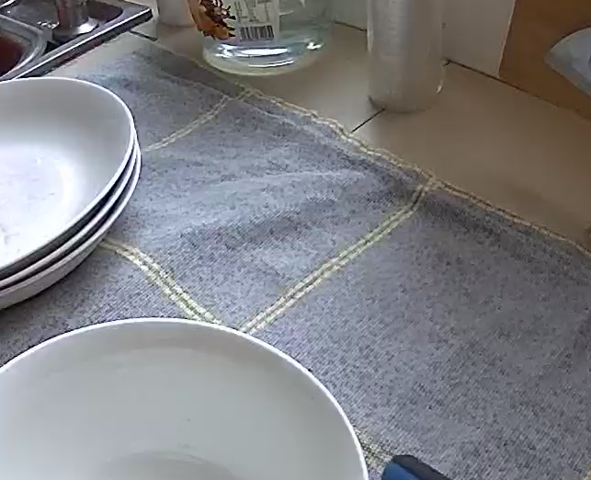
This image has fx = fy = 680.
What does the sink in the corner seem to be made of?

Stainless steel

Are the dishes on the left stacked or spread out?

They are stacked on top of each other.

Am I right that the grey mat located at [467, 313] is closer to the camera than the spot at [55, 99], or not? (yes/no)

yes

I need to know which of the spot at [321, 264] and the spot at [98, 452] is farther from the camera.

the spot at [321, 264]

What is the direct line distance between the spot at [321, 264] and the spot at [109, 205]?

approx. 11 centimeters

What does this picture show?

White dishes sit on a grey cloth with yellow stitched lines on a counter, with a sink corner and clear containers behind.

